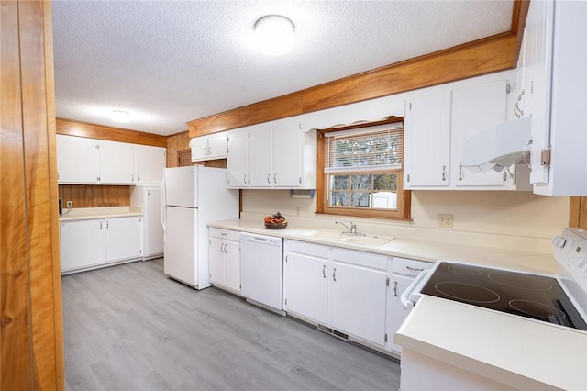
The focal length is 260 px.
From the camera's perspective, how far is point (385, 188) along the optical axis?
2695mm

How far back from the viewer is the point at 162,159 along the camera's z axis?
523 centimetres

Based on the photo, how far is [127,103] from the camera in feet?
10.9

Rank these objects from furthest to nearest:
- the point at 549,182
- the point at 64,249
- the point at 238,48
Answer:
the point at 64,249 > the point at 238,48 > the point at 549,182

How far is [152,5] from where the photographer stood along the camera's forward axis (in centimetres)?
155

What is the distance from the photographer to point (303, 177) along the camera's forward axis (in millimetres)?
2930

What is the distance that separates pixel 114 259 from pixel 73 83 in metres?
2.91

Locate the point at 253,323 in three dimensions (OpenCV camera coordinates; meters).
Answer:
(-0.40, 1.29, 2.64)

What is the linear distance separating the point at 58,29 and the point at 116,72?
26.5 inches

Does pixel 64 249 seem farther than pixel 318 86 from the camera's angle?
Yes

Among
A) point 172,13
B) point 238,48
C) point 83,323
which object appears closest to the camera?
point 172,13

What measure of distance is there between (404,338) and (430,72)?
202 centimetres

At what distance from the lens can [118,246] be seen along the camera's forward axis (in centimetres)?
445

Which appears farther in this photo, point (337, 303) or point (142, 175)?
point (142, 175)

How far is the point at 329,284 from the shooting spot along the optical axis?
237cm

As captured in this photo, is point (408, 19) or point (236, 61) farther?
point (236, 61)

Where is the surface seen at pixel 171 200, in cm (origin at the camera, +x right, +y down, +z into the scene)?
(-175, 7, 375)

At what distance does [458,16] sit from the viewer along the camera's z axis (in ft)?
5.44

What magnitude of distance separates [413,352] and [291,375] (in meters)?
1.34

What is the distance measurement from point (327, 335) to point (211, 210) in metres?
2.15

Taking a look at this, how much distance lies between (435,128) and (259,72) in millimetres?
1607

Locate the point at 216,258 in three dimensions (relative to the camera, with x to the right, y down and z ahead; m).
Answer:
(-1.00, 0.82, 3.44)

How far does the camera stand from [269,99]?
3.18 meters
